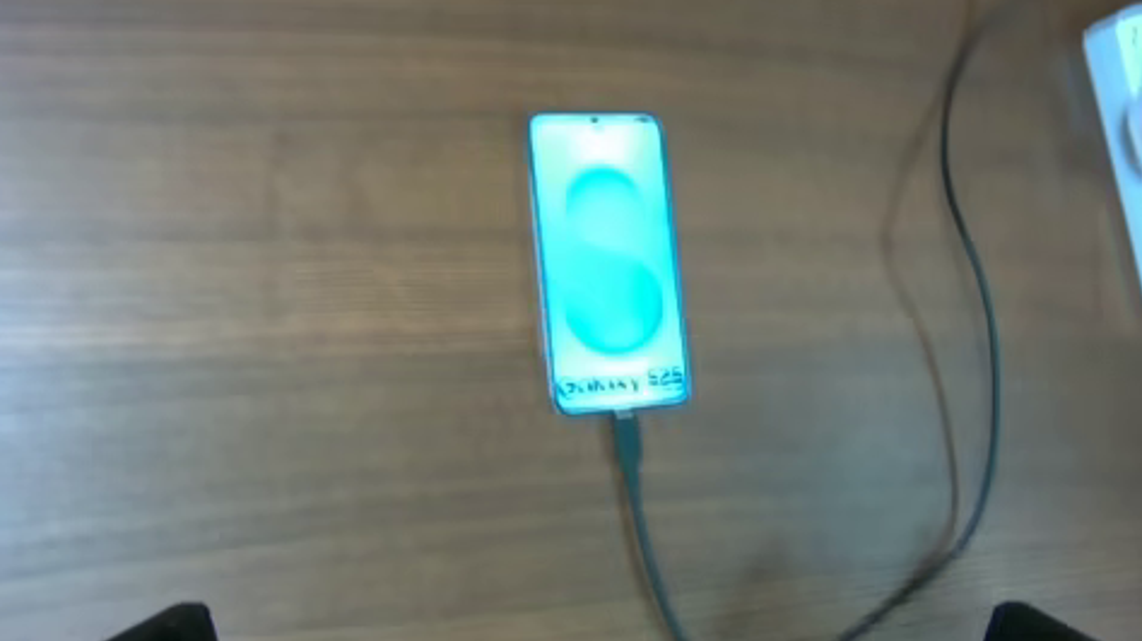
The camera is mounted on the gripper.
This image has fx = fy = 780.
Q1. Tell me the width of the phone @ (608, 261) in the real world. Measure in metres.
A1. ~0.07 metres

